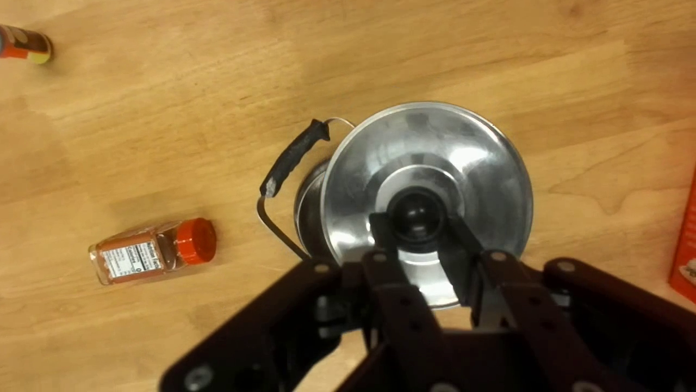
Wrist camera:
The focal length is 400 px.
Has the spot at pixel (578,47) got more than 0.2 m of space between it and the camera?
Yes.

What's the depth to the spot at pixel (178,262)? Roughly is fine.
0.37 m.

Which is more close to camera, the spot at pixel (328,229) or the spot at pixel (377,83)?
The spot at pixel (328,229).

Which is further into the scene, the spot at pixel (466,289) or the round silver disc located at (489,175)?
The round silver disc located at (489,175).

How far is the spot at pixel (657,96) from where the picture was taken? Roughly is fine.
0.33 m.

Could you work out the distance between the round silver disc located at (489,175) and the spot at pixel (328,229)? Roughly is fine.
0.08 m.

